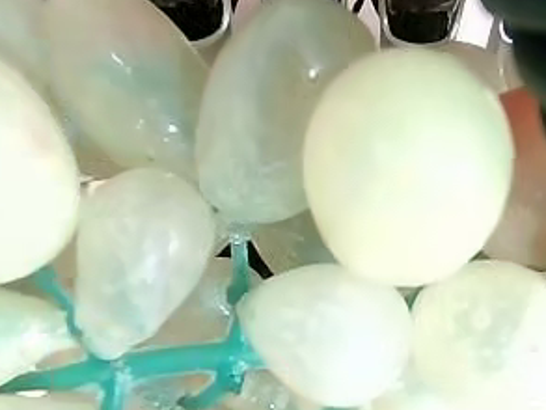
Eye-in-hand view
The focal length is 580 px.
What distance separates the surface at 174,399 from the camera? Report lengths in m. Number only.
0.095
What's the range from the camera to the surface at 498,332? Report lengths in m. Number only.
0.071
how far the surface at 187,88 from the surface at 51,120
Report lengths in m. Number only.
0.019
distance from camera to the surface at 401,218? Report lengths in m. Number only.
0.068
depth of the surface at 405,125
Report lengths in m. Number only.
0.065
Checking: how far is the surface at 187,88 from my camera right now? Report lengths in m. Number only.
0.090
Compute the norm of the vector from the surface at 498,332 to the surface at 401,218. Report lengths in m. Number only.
0.021
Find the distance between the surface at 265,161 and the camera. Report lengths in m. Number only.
0.083
